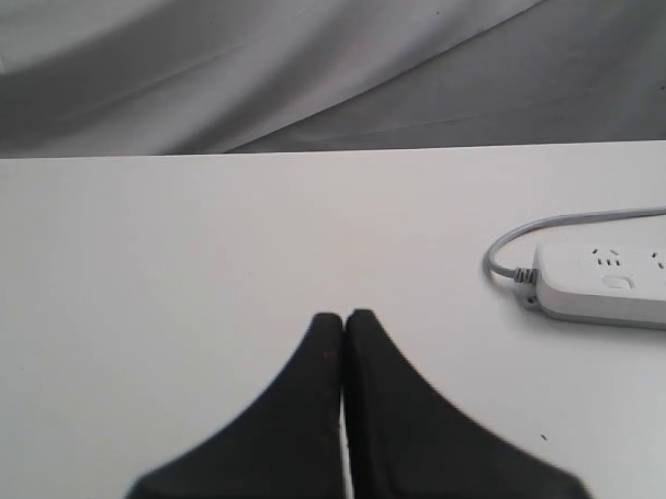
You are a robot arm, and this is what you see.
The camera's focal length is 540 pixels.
Please compute the straight-line distance between the power strip at (619, 285) and the surface at (87, 331).
Estimated: 39cm.
Less than 20cm from the camera: is that where the power strip at (619, 285) is?
No.
Compared with the surface at (357, 56), is the surface at (561, 233) closer to the camera?
Yes.
Could you figure out which of the surface at (87, 331) and the surface at (553, 70) is farther away?
The surface at (553, 70) is further.
